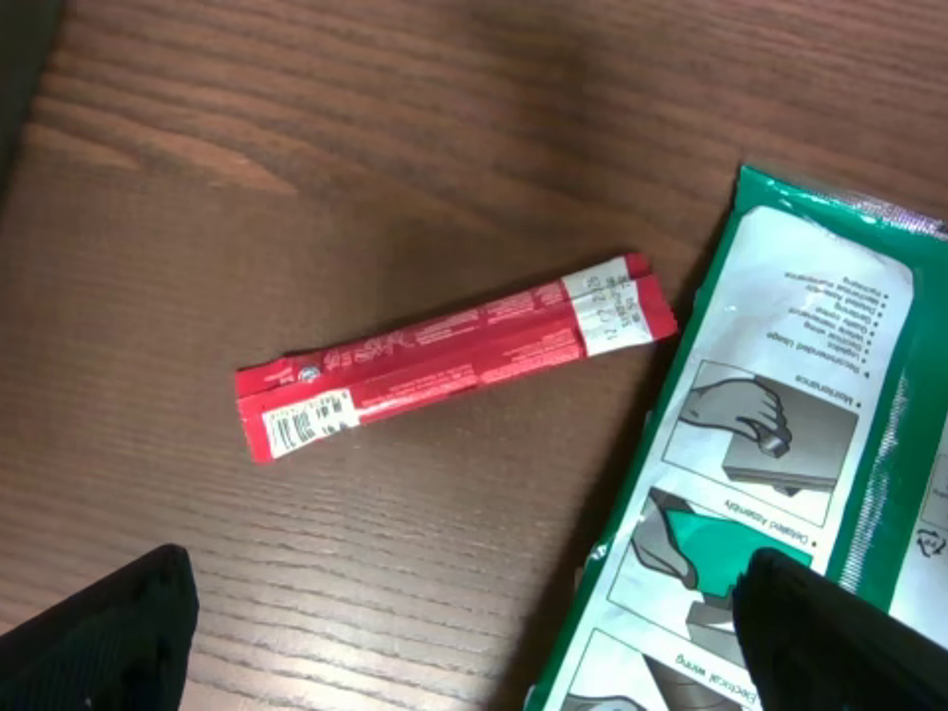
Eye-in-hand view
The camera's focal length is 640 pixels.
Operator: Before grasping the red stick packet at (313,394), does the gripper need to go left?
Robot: Yes
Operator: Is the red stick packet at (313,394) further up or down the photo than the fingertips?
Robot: In the photo, the red stick packet at (313,394) appears further up.
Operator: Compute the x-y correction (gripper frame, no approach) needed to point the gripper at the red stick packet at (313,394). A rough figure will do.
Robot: You'd move 5 centimetres left and 4 centimetres down.
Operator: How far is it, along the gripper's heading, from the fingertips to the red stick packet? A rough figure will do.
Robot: The red stick packet is 13 centimetres ahead.
